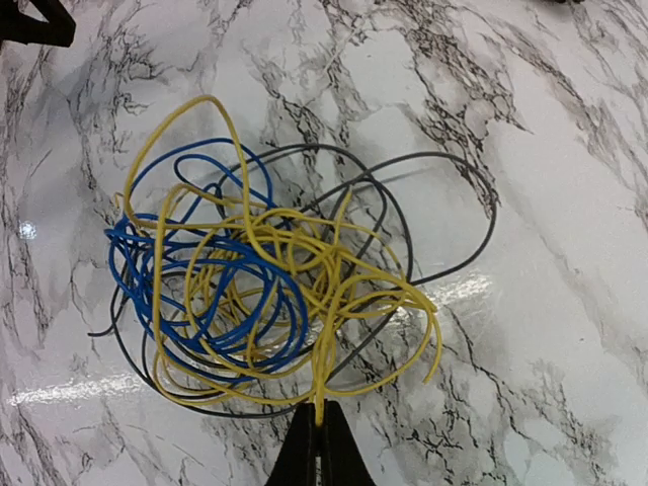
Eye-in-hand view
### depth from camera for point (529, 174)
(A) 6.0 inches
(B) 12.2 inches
A

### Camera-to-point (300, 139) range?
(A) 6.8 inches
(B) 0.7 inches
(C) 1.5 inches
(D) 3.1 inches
A

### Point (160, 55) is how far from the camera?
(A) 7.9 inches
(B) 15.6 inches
A

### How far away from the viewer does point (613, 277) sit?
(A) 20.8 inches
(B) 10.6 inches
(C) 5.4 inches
C

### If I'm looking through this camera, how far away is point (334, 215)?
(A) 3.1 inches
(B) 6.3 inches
B

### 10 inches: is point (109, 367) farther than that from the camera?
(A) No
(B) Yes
A

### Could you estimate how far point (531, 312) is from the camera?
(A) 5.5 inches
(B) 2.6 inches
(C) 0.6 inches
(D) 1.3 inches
A

